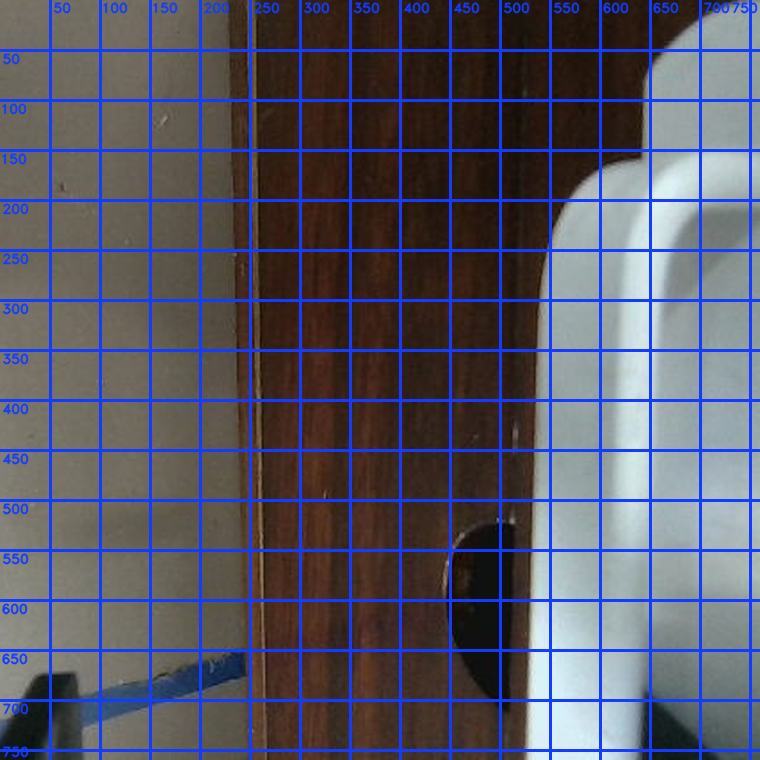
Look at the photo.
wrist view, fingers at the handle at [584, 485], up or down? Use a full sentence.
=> For the jaws to point directly at the handle at [584, 485], the camera frame direction is up.
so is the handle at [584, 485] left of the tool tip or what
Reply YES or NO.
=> NO
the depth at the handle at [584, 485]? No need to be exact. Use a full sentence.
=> From where the picture was taken, the handle at [584, 485] is about 10 cm away.
